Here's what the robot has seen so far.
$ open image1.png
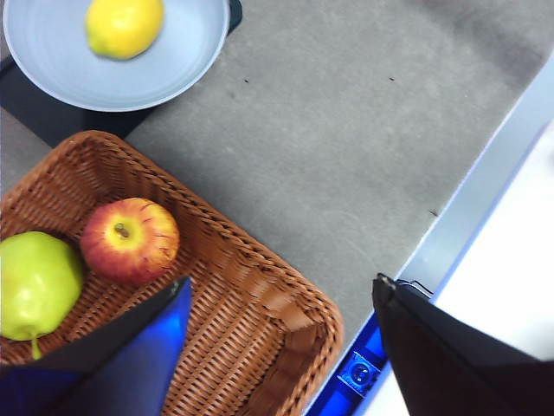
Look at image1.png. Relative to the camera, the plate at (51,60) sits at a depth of 438 mm.
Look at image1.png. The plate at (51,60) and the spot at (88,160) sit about 162 mm from each other.
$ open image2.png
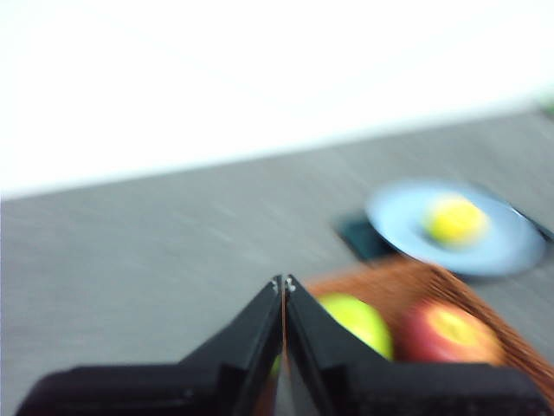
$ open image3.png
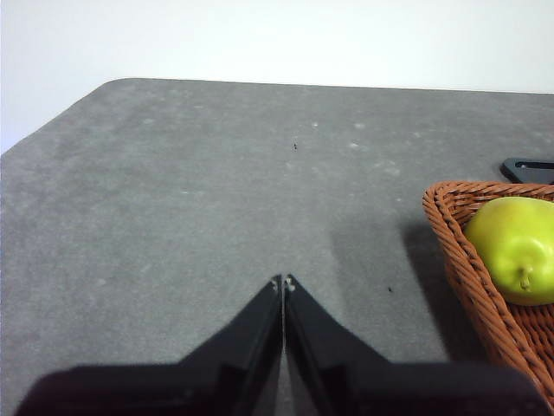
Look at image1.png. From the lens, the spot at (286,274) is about 320 mm away.
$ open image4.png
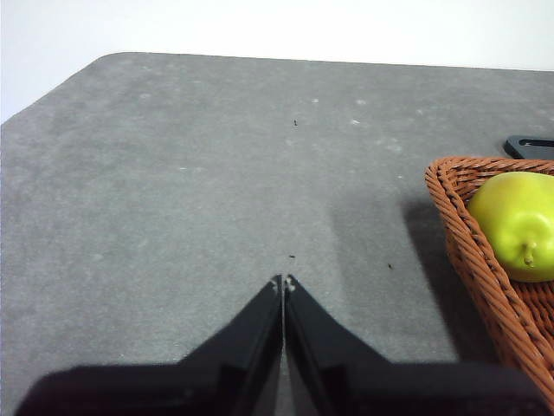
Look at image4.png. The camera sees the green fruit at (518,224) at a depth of 228 mm.
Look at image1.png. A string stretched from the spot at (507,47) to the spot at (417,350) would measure 502 mm.
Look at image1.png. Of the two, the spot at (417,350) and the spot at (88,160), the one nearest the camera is the spot at (417,350).
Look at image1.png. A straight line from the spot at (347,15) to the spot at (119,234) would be 374 mm long.
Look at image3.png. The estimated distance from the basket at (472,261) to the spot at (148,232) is 256 mm.
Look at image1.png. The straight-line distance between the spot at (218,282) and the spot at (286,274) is 83 mm.
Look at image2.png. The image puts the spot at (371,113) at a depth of 887 mm.
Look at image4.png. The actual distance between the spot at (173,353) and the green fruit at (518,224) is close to 213 mm.
